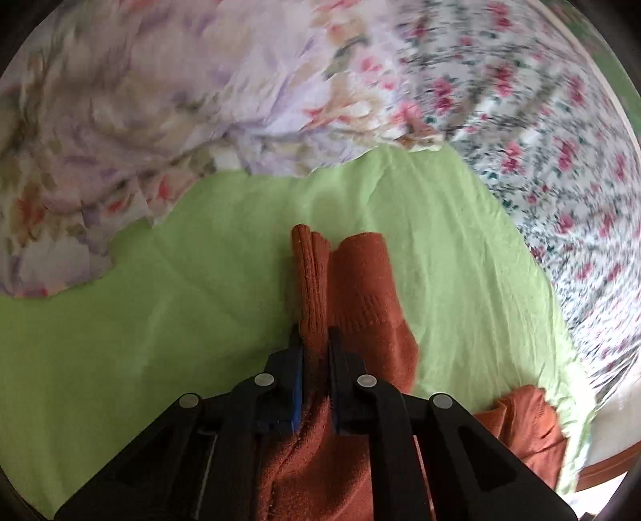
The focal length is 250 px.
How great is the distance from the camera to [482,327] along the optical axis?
21.6 cm

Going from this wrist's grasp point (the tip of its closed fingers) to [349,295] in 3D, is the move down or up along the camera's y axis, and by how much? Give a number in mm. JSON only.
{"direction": "up", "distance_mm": 20}

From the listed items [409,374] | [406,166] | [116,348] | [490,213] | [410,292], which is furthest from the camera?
[490,213]

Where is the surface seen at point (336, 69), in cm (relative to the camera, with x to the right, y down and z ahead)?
(1.6, -15.3, 14.4)

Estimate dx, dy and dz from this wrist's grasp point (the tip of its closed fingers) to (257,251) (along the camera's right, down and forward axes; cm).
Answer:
(-3.5, -4.6, 1.7)

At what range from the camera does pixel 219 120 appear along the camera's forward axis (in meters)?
0.12

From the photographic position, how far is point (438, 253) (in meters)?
0.22

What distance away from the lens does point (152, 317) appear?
102 mm

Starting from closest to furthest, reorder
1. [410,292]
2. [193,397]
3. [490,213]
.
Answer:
[193,397], [410,292], [490,213]

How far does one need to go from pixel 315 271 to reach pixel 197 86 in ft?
0.40

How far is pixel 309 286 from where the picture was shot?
0.13 meters

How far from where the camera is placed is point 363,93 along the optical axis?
0.18m

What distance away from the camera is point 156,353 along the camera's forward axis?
96mm

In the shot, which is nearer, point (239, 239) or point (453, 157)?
point (239, 239)

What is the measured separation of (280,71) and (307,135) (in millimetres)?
72

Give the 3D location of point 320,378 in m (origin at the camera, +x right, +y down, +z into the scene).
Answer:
(0.002, 0.051, 0.109)

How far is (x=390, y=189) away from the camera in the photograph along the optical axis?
22.8 centimetres

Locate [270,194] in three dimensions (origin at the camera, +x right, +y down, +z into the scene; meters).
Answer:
(-0.032, -0.055, 0.171)

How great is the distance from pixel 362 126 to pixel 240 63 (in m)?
0.14

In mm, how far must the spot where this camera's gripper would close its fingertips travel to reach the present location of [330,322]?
13

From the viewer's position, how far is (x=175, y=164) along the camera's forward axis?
0.386 ft

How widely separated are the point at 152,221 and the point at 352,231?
143mm

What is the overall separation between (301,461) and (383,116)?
28.6cm

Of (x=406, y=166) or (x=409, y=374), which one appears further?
(x=406, y=166)

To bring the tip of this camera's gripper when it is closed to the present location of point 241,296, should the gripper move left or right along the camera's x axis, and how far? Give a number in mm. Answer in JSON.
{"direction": "left", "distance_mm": 40}

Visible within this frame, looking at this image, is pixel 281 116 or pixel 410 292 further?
pixel 410 292

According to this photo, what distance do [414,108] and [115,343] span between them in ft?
1.32
